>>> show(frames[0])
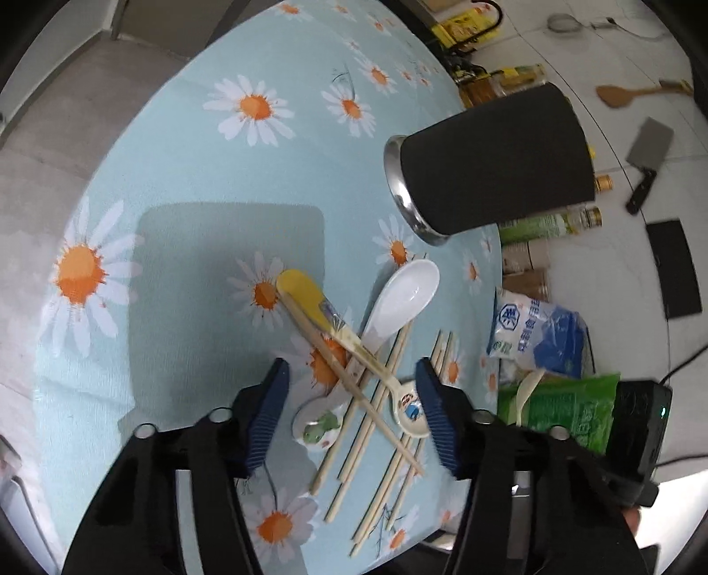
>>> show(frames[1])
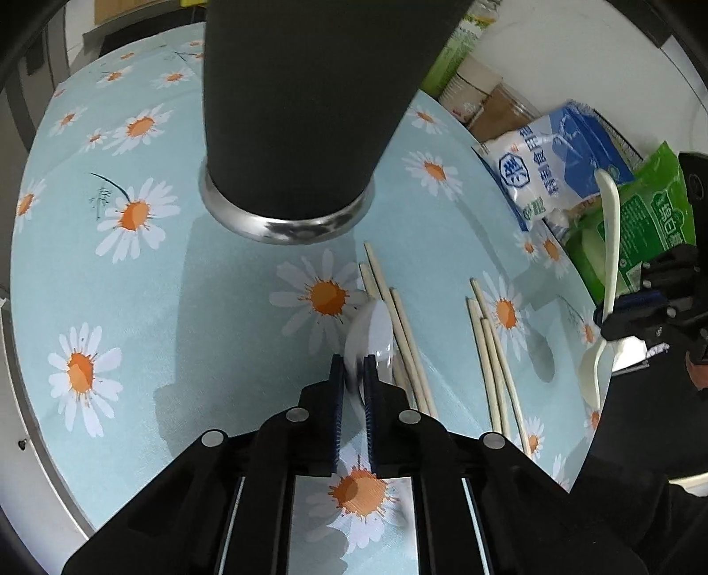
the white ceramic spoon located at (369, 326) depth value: 11.6 cm
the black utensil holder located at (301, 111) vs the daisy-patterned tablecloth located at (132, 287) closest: The black utensil holder
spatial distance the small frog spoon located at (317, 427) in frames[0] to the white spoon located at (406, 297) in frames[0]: 10.1 cm
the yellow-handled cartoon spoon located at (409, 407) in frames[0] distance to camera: 19.2 cm
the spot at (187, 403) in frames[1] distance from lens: 10.2 cm
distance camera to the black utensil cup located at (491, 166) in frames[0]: 16.4 cm
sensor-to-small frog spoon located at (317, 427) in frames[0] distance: 13.5 cm
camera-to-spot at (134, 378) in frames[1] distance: 9.6 cm
